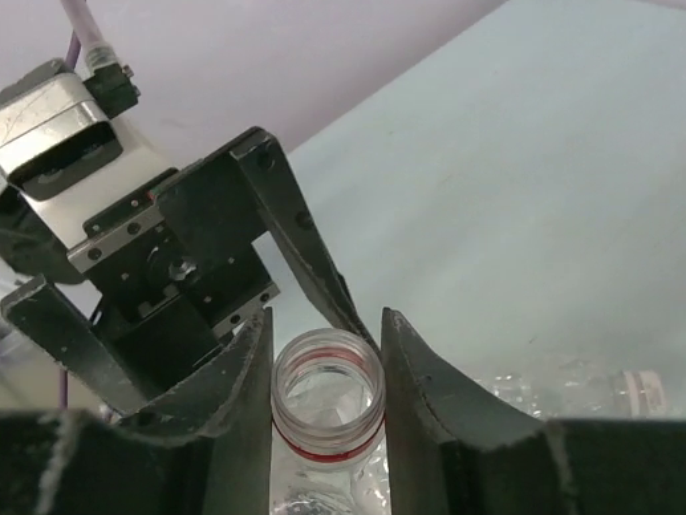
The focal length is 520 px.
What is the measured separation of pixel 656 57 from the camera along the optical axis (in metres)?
0.637

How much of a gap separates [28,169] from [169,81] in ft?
1.853

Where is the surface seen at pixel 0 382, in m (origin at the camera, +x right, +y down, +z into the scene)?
(-0.486, 0.178, 0.721)

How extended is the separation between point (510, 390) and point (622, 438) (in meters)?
0.446

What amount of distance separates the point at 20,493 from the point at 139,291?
0.227 metres

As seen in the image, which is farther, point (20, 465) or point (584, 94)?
point (584, 94)

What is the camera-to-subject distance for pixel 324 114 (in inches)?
34.08

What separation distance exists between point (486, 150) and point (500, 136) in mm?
29

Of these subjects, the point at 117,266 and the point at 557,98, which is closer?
the point at 117,266

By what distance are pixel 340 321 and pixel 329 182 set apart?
503 mm

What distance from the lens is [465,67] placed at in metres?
0.777

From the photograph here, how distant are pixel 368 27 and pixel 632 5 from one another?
1.229 ft

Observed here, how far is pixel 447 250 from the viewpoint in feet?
1.878

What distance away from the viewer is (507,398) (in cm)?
44.6

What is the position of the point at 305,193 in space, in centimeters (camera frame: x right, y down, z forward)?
(-5.2, -9.0, 73.1)

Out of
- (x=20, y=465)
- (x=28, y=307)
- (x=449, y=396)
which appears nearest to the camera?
(x=20, y=465)

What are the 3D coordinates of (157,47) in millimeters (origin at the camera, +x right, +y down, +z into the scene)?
(-247, -280, 685)

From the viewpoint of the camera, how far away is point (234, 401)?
83mm

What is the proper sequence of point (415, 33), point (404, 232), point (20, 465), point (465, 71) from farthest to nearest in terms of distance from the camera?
1. point (415, 33)
2. point (465, 71)
3. point (404, 232)
4. point (20, 465)

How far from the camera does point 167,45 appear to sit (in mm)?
690

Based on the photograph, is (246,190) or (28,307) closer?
(28,307)

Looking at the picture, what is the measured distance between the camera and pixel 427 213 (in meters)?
0.619

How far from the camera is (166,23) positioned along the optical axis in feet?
2.211
